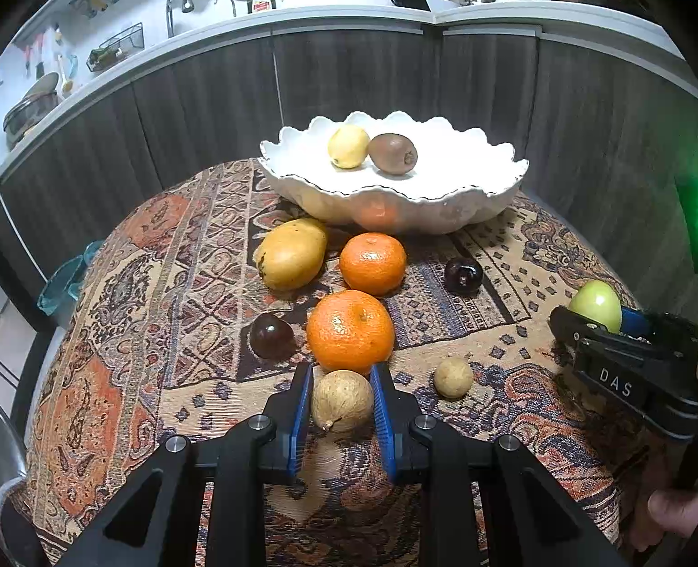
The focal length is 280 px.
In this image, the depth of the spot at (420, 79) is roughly 615 mm.
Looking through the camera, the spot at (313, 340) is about 135 mm away.
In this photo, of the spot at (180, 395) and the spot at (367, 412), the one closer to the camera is the spot at (367, 412).
